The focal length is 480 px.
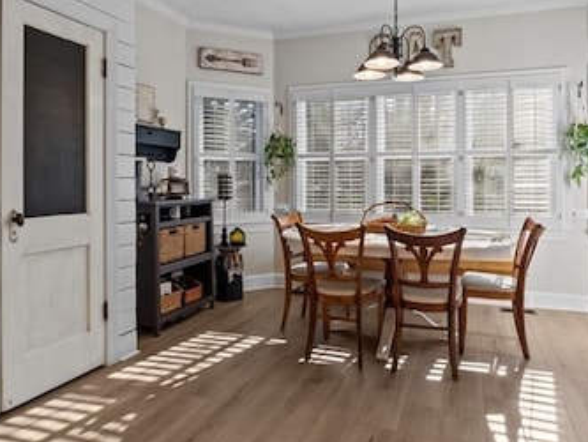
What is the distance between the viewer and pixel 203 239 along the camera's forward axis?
4549mm

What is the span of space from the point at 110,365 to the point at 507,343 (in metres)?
2.80

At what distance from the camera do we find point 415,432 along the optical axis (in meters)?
2.38

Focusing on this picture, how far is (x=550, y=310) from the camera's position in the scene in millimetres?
4427

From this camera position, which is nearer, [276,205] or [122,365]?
[122,365]

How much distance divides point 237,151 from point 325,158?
0.98 metres

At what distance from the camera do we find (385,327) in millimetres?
4022

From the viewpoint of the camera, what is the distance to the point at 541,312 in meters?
4.38

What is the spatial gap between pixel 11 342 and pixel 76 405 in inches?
18.9

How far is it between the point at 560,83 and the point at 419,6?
1.52 metres

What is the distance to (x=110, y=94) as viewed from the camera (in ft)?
10.3

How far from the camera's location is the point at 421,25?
4677mm

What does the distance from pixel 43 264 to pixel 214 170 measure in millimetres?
2611

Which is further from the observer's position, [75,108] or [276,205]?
[276,205]

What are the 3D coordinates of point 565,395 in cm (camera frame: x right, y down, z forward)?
(156, 98, 272)

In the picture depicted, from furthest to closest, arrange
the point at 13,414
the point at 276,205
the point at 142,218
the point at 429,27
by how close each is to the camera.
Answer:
the point at 276,205 > the point at 429,27 > the point at 142,218 > the point at 13,414

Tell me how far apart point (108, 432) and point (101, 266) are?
1061mm

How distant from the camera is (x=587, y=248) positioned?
4.28 meters

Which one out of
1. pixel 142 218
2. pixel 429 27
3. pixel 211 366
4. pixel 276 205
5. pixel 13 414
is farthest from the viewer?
pixel 276 205

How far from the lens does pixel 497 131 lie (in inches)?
177

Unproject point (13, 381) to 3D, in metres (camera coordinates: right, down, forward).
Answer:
(-1.44, 0.81, 2.69)

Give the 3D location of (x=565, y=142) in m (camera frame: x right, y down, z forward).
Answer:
(2.52, -0.73, 4.19)

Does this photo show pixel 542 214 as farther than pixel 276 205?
No
